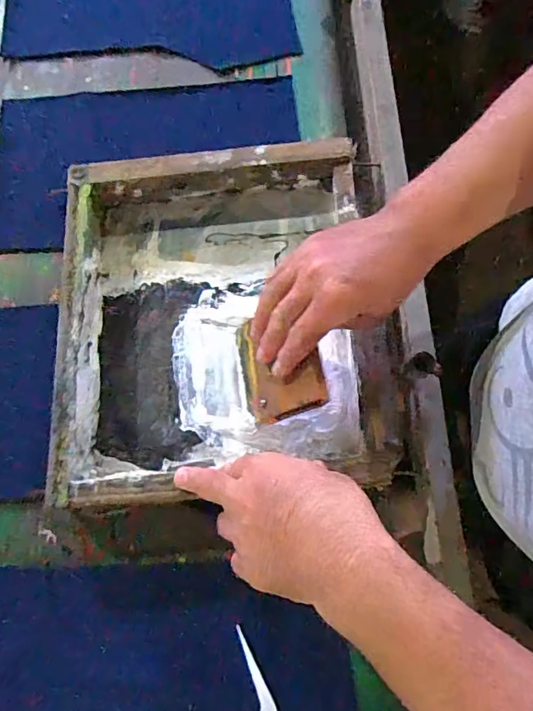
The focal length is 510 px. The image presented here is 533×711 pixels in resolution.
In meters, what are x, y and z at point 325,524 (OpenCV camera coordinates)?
(0.037, 0.106, 0.318)

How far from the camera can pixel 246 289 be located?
0.53 metres

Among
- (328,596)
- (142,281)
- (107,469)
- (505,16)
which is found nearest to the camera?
(328,596)

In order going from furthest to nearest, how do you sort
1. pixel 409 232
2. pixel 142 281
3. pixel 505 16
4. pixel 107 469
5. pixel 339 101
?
pixel 505 16, pixel 339 101, pixel 142 281, pixel 107 469, pixel 409 232

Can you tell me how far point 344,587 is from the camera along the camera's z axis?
0.30 meters

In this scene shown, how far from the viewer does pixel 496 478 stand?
0.40 m

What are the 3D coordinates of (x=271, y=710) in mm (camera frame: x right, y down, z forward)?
(5, 301, 431)

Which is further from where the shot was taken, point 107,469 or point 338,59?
point 338,59

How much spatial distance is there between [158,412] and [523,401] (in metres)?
0.33

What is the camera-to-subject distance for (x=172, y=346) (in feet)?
1.71

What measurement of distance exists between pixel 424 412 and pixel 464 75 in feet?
3.57

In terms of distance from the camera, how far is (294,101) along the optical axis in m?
0.60

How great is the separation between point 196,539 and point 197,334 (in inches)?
7.82

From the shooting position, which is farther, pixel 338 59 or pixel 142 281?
pixel 338 59

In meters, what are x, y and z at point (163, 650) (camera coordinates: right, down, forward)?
(-0.089, 0.257, 0.443)

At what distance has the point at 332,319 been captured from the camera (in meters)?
0.39

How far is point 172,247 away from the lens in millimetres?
549

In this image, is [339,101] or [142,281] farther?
[339,101]

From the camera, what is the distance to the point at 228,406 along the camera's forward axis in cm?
50.1

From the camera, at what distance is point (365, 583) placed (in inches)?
11.75

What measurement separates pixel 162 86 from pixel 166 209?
16.7 cm

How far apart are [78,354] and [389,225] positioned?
0.31 metres

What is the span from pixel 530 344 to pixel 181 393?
0.31 metres
